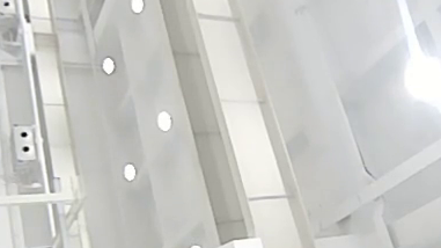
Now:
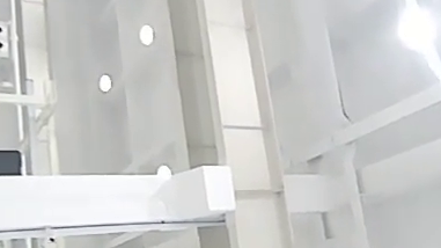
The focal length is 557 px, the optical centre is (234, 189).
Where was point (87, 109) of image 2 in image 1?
[115, 199]
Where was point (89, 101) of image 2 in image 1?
[116, 191]
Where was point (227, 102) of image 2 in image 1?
[249, 175]
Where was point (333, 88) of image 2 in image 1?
[352, 147]
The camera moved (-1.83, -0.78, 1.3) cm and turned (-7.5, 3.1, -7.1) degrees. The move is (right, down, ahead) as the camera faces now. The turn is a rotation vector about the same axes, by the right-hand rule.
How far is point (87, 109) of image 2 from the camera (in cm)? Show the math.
Same point in image 1: (115, 199)
Lens distortion: small
Without the rotation = (115, 199) rotated by (7.5, -3.1, 7.1) degrees = (86, 109)
Parallax in x = 86 - 87 = -1 px, too small to triangulate
Estimated depth ≈ 689.9 cm
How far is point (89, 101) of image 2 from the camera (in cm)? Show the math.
Same point in image 1: (116, 191)
Lens distortion: small
Without the rotation = (116, 191) rotated by (7.5, -3.1, 7.1) degrees = (88, 100)
Parallax in x = 88 - 89 = -1 px, too small to triangulate
Estimated depth ≈ 689.6 cm
